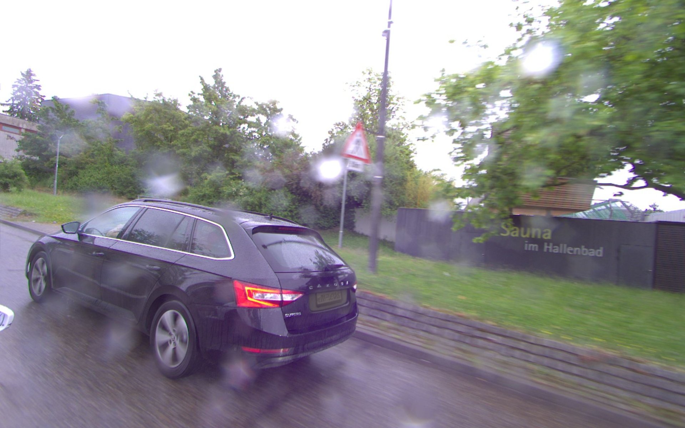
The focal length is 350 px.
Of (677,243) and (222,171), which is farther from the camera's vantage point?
(222,171)

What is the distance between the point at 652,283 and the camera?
55.2ft

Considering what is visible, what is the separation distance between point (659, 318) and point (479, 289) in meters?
2.49

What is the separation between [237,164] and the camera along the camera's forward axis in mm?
25584

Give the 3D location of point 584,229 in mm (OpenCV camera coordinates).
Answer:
(12239, 276, 17883)

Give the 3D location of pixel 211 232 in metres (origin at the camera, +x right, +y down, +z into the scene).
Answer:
(-1.16, 0.07, 3.07)

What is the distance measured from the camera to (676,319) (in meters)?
5.19

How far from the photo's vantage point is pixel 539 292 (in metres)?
6.39

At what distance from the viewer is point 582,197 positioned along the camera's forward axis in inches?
655

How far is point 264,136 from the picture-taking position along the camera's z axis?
1053 inches

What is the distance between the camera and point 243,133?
27.0 metres

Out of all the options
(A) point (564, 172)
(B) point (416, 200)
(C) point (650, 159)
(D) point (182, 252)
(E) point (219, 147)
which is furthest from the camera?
(E) point (219, 147)

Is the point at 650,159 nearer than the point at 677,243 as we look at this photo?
Yes

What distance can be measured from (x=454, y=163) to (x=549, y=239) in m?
14.0

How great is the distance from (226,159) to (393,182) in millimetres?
12861

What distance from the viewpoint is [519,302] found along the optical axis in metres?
5.53

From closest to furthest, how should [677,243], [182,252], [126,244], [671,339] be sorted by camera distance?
1. [182,252]
2. [126,244]
3. [671,339]
4. [677,243]

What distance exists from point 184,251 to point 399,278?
3987mm

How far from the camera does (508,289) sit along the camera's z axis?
6.38 m

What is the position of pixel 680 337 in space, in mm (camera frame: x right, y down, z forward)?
(4237, 1374, 4431)

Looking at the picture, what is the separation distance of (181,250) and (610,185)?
1159cm

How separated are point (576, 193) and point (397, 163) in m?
9.55

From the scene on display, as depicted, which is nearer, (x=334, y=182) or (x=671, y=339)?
(x=671, y=339)
